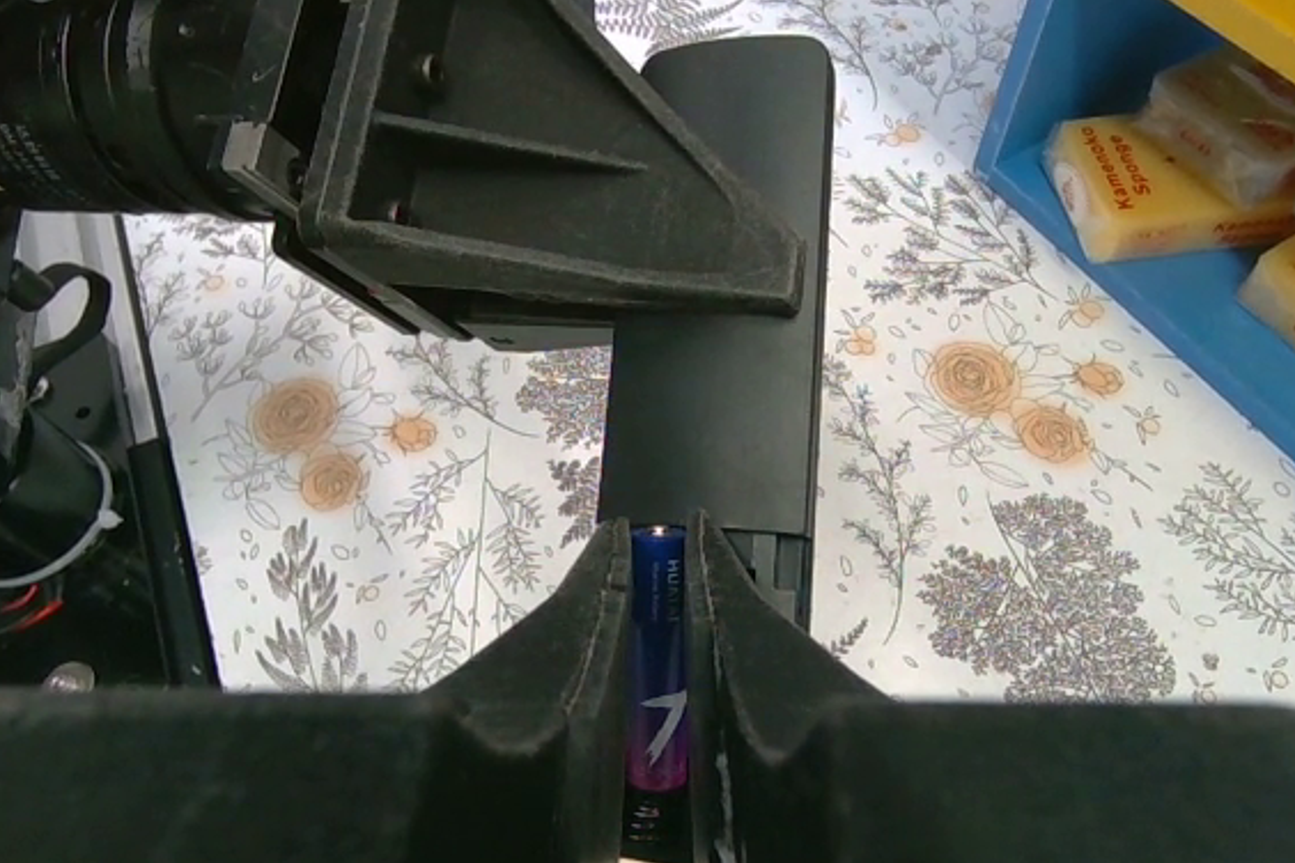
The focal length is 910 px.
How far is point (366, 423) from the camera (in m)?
0.399
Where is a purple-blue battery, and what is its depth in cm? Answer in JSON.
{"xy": [660, 675], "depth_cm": 13.6}
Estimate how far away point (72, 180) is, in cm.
20.5
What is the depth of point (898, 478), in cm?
37.6
